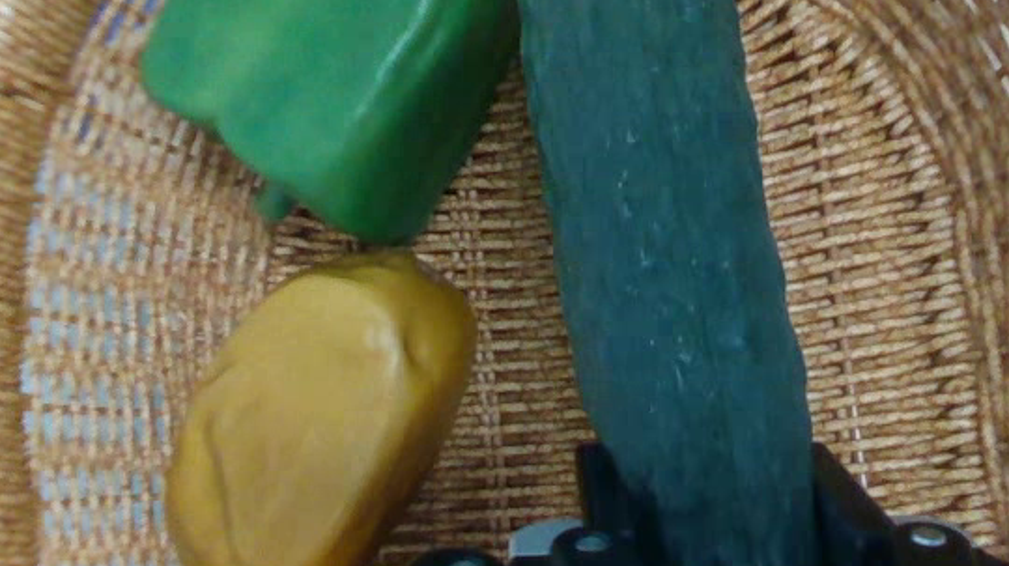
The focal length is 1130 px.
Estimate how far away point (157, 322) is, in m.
0.28
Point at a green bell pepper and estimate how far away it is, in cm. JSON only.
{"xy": [327, 66], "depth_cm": 22.2}
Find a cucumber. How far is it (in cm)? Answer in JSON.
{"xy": [673, 286], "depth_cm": 16.5}
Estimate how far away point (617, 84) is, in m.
0.17
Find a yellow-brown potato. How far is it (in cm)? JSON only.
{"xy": [316, 430], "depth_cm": 23.3}
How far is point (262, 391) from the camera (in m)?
0.23
